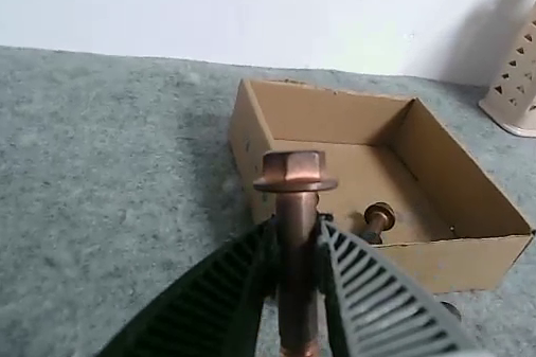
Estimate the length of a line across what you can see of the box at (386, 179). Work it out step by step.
Real size ≈ 21.1 cm
Edge pixels: (231, 118), (532, 237)
Apparent size = sqrt((532 - 231)^2 + (237 - 118)^2) = 324 px
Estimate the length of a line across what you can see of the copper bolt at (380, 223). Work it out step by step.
Real size ≈ 1.9 cm
Edge pixels: (366, 221), (393, 226)
Apparent size = sqrt((393 - 366)^2 + (226 - 221)^2) = 27 px
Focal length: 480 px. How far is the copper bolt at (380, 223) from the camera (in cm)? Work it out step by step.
Distance from the camera = focal length * real size / apparent size = 480 * 1.9 / 27 = 33.8 cm
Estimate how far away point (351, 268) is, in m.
0.102
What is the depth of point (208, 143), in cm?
34.7
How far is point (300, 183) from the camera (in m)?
0.108
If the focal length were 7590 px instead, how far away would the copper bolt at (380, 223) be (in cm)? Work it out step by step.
Distance from the camera = focal length * real size / apparent size = 7590 * 1.9 / 27 = 534.1 cm
